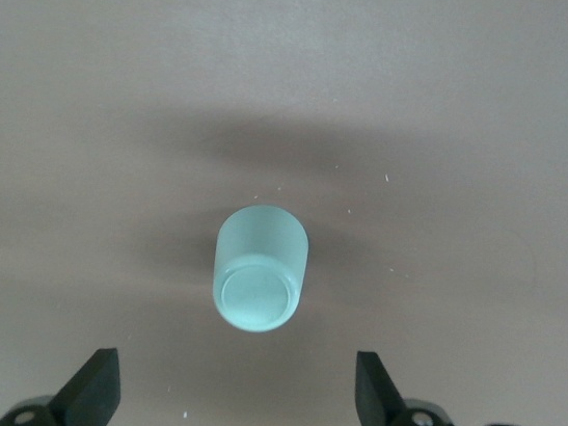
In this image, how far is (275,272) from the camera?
0.832 ft

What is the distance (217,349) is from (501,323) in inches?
10.03

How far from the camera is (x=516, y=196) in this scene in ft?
1.058

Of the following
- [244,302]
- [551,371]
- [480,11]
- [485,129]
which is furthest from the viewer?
[551,371]

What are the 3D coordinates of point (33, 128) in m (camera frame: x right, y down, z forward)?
(-0.197, -0.067, 0.307)

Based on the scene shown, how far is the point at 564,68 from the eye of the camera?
11.52 inches

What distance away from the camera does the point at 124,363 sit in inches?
14.77

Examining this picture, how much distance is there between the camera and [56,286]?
350 mm

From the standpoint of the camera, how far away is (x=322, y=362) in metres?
0.373

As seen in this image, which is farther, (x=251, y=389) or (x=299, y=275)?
(x=251, y=389)

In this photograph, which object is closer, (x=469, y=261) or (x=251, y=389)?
(x=469, y=261)

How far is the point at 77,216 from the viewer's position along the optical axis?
0.330 metres

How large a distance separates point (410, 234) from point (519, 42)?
6.22 inches

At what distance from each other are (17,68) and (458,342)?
0.429 m

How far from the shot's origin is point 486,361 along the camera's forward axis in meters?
0.371

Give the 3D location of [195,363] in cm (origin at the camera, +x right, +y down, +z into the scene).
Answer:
(-8.3, 14.2, 37.4)

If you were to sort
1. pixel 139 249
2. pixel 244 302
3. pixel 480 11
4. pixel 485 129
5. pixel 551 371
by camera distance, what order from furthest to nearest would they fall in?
pixel 551 371 → pixel 139 249 → pixel 485 129 → pixel 480 11 → pixel 244 302

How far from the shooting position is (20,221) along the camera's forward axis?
33.1 centimetres

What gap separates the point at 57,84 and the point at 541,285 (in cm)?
42.4

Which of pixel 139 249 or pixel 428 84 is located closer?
pixel 428 84

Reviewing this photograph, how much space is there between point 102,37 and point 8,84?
84 mm

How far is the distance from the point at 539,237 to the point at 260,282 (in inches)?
9.36

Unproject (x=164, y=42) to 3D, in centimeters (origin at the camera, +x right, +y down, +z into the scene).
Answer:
(-8.7, -12.4, 28.7)
